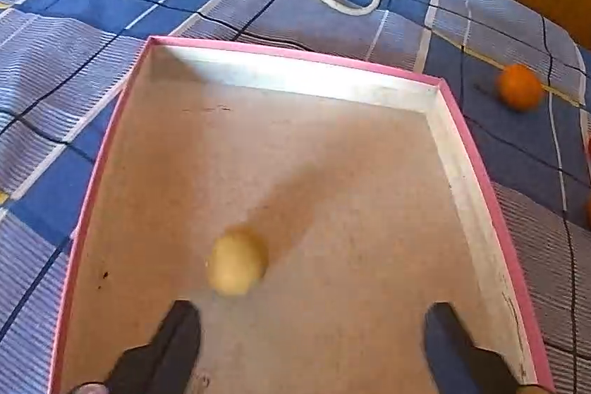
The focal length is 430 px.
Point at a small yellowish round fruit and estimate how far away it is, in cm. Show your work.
Location: (237, 261)
Endpoints: (226, 296), (250, 226)
Size in the image = √((250 − 226)² + (296 − 226)²) = 74 px
True size ≈ 3.0 cm
Depth = focal length × true size ÷ size in the image = 430 × 3.0 ÷ 74 = 17.4 cm
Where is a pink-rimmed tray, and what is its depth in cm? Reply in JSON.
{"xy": [470, 161], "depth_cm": 22.8}
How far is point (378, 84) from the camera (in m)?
0.261
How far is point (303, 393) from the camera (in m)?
0.157
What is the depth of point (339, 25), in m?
0.336
